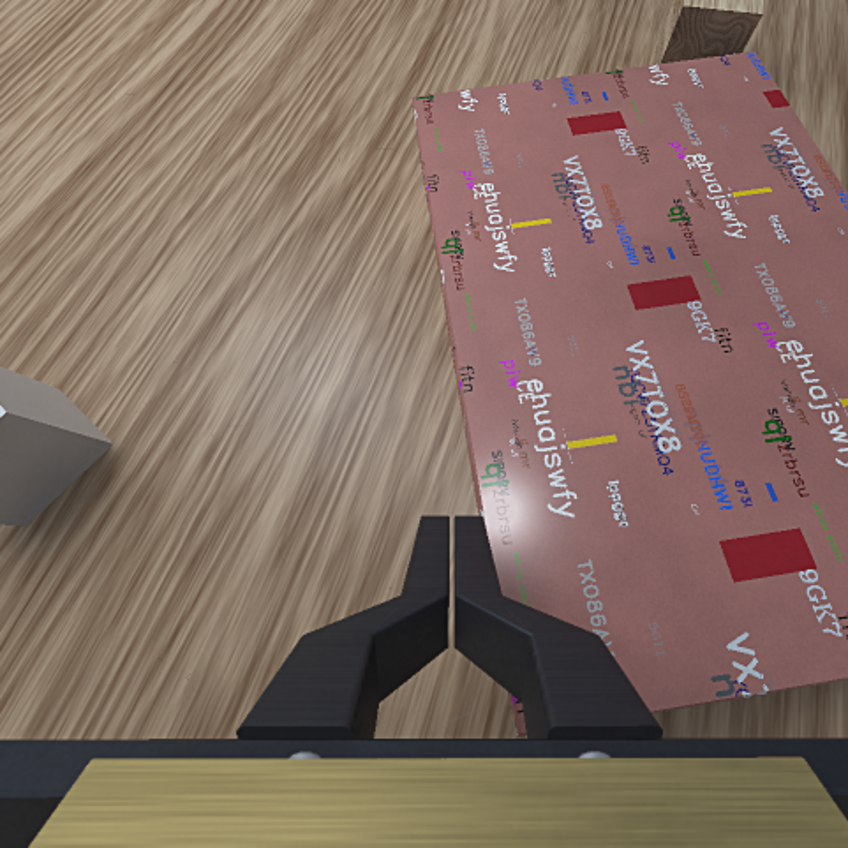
Prompt: Operator question: how far should I jog the arm left/right and up/down to center on the cube at 711,13?
Response: Right 120 millimeters, up 173 millimeters.

Prompt: Along the approach vector, what's the offset from the TCP to the box at 690,381?
Response: About 40 millimeters.

Prompt: Side offset from my fingertips to the block at 20,445?
Response: Left 139 millimeters.

Prompt: You're looking through the wrist camera. How would you move to aim straight at the box at 690,381?
Response: Right 78 millimeters, up 30 millimeters.

Prompt: Looking at the image, how far left or right of the fingertips is pixel 364,587?
Response: Left 30 millimeters.

